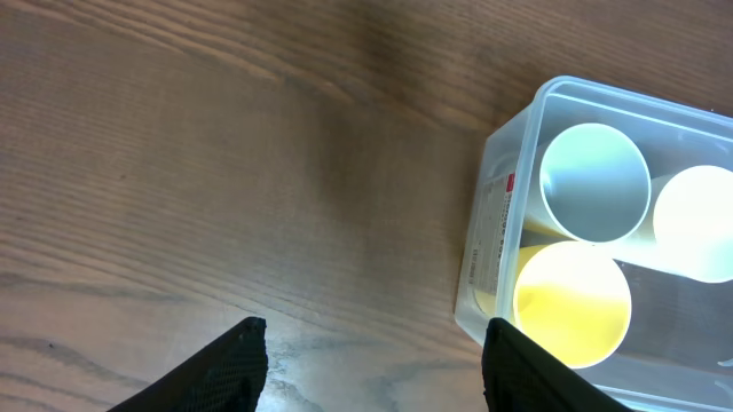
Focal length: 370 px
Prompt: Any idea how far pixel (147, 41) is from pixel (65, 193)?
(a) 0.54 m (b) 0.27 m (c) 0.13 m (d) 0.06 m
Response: c

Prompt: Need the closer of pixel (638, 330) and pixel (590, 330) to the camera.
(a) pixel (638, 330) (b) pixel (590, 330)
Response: b

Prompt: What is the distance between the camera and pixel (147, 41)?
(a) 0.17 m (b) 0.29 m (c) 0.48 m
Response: b

